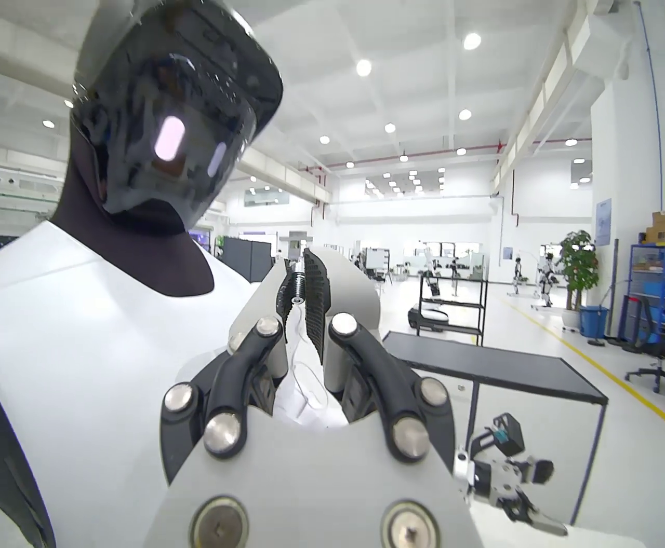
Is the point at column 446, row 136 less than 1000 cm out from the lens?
yes
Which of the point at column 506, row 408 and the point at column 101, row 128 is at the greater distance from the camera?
the point at column 506, row 408
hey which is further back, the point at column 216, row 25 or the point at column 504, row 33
the point at column 504, row 33
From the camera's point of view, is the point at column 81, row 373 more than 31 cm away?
no
